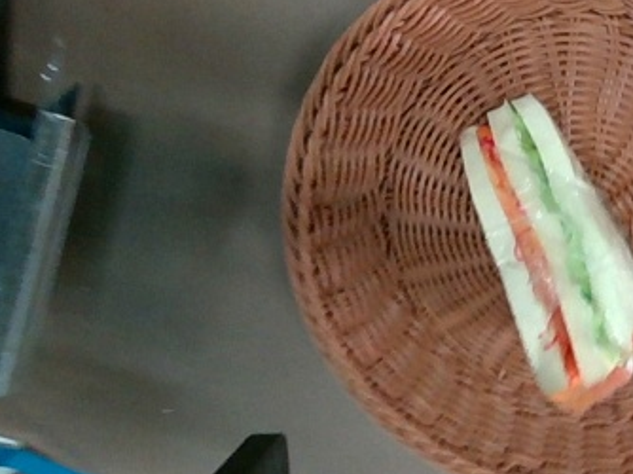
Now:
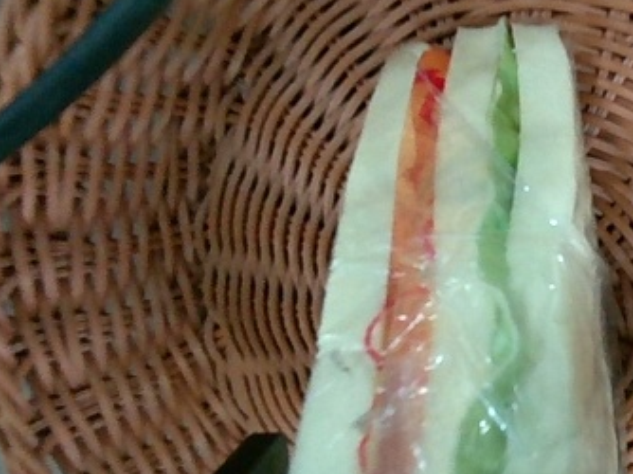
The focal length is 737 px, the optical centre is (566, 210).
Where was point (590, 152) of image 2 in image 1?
[570, 142]
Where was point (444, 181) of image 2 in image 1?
[515, 182]
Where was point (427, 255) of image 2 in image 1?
[522, 215]
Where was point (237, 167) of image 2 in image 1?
[400, 222]
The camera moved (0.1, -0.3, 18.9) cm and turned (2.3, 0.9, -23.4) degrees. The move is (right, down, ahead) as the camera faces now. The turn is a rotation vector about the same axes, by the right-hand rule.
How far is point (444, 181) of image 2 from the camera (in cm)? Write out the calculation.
Match in image 1: (515, 182)
Lens distortion: small
Corrected for the turn = (515, 182) rotated by (-2.3, -0.9, 23.4) degrees = (513, 190)
Shift in x = 513 - 444 = 69 px
Pixels from centre = 513 - 566 = -53 px
Depth = (focal length · move right - pixels from centre · move ahead) / shift = (737 · 0.1 - (-53) · 18.9) / 69 = (73.7 - (-1001.7)) / 69 = 1075.4 / 69 = 15.6 cm
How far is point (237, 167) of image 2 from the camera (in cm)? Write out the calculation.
Match in image 1: (400, 222)
Lens distortion: small
Corrected for the turn = (400, 222) rotated by (-2.3, -0.9, 23.4) degrees = (391, 181)
Shift in x = 391 - 237 = 154 px
Pixels from centre = 391 - 566 = -175 px
Depth = (focal length · move right - pixels from centre · move ahead) / shift = (737 · 0.1 - (-175) · 18.9) / 154 = (73.7 - (-3307.5)) / 154 = 3381.2 / 154 = 22.0 cm
